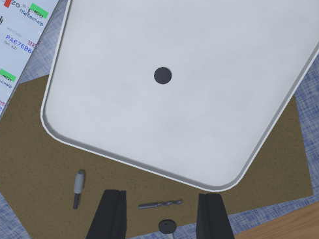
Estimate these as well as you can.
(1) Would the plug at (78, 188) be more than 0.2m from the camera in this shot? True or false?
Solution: True.
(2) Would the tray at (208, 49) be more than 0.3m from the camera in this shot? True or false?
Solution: True.
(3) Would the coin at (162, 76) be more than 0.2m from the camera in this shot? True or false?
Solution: True.
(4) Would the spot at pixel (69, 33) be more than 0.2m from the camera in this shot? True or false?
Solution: True.
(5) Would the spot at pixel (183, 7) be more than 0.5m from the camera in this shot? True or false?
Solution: False.
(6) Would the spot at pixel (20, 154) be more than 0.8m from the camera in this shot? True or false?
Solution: False.
